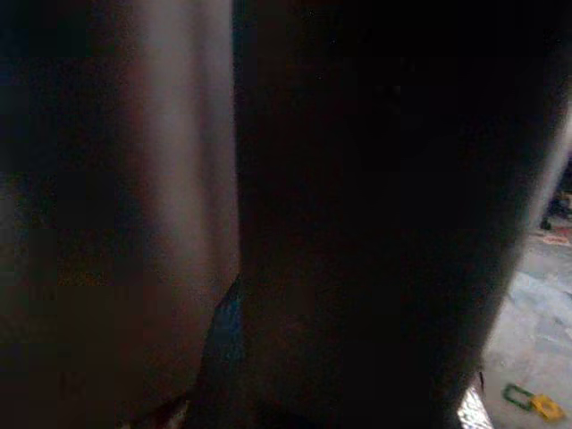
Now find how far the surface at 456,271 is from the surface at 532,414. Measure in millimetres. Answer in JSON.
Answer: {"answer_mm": 1249}
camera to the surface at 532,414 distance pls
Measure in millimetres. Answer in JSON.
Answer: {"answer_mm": 980}
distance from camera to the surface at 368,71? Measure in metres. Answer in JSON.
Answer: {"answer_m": 0.05}
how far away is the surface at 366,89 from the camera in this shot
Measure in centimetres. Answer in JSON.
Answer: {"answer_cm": 5}
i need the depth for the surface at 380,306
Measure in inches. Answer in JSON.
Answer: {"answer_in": 2}
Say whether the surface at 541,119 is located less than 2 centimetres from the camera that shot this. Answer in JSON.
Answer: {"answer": false}
